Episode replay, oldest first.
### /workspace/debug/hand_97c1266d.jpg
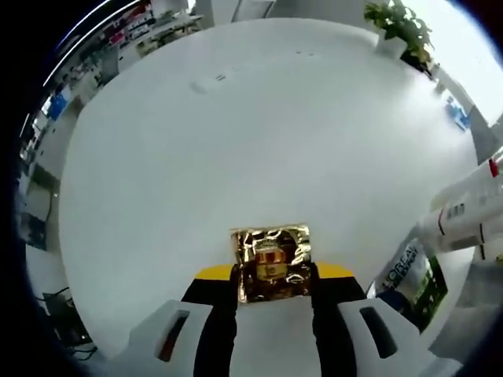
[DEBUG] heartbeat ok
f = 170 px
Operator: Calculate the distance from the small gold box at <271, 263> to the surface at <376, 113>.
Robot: approximately 27.0 centimeters
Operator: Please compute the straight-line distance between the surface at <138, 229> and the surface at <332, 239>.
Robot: approximately 20.0 centimeters
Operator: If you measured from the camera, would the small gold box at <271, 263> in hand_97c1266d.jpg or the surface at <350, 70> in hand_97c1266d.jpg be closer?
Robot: the small gold box at <271, 263> in hand_97c1266d.jpg
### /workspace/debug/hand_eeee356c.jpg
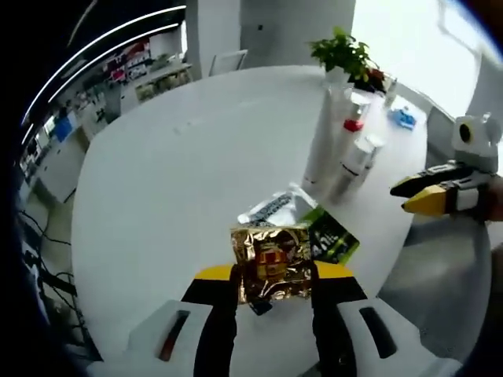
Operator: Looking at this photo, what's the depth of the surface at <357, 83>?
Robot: approximately 77.4 centimeters
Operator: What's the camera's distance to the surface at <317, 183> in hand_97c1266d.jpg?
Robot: approximately 16.0 centimeters
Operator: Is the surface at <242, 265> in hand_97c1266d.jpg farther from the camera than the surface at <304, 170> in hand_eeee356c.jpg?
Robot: no
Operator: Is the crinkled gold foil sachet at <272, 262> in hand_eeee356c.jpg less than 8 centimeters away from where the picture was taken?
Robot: no
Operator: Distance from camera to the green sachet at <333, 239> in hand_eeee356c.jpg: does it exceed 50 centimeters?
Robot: no
